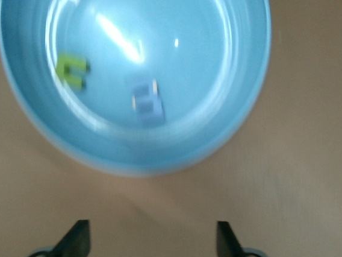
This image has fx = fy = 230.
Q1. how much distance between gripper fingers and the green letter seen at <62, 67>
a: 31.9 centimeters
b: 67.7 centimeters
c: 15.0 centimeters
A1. c

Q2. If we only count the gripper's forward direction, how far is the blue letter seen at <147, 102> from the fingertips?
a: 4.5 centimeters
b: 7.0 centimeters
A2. a

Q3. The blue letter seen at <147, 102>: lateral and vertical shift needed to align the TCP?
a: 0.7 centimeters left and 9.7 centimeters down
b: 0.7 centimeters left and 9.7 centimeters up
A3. b

